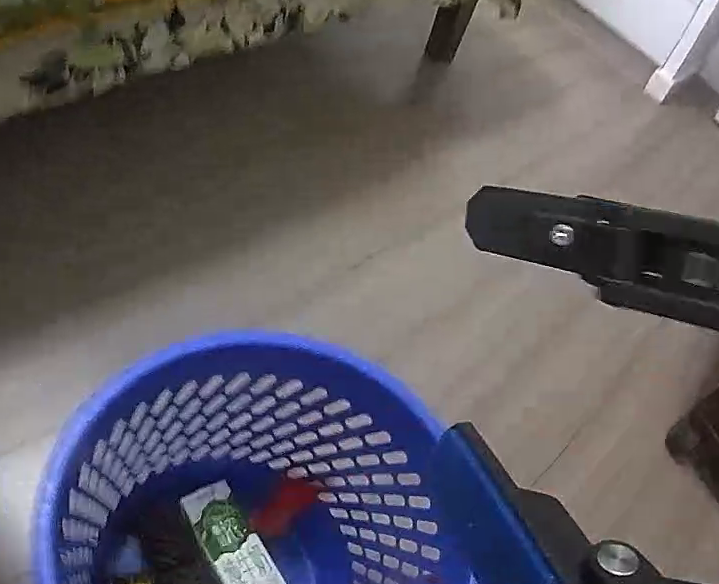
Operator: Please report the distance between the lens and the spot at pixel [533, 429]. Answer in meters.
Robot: The depth is 0.724 meters.
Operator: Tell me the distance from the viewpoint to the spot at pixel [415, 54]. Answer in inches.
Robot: 45.3 inches.
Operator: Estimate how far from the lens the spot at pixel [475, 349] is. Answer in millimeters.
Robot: Its depth is about 761 millimeters.
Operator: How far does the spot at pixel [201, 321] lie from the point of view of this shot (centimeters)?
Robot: I'd say 64.9 centimeters.
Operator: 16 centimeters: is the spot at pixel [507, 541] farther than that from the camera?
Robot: Nope.
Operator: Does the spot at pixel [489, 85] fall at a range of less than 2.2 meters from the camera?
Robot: Yep.
